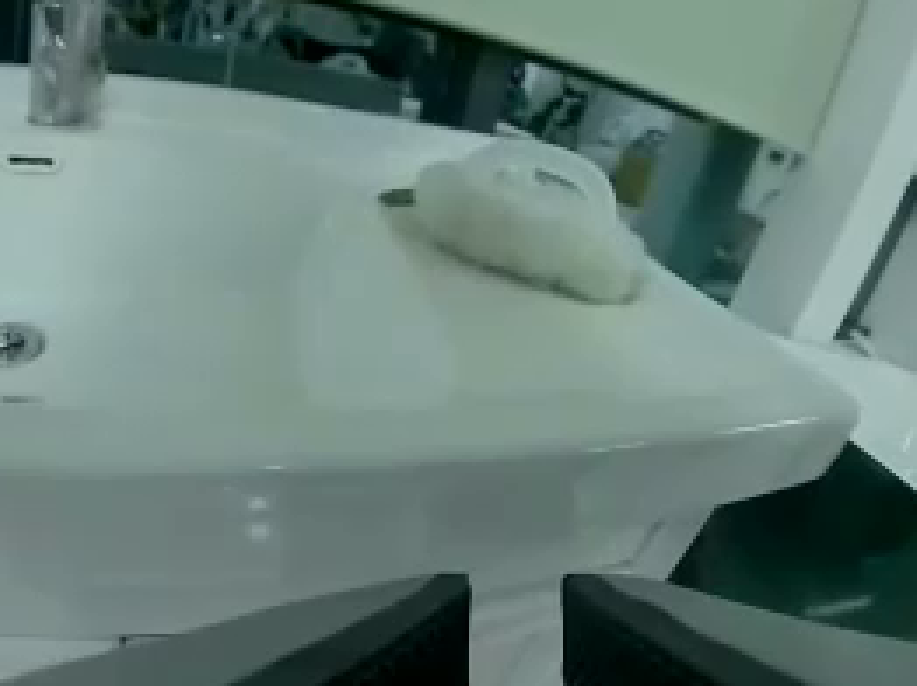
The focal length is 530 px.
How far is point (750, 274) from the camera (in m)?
1.216
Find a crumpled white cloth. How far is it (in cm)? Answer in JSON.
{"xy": [526, 218], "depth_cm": 34.8}
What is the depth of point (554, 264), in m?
0.350
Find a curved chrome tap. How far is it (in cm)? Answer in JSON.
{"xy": [54, 57], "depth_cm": 32.5}
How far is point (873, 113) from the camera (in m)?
0.966
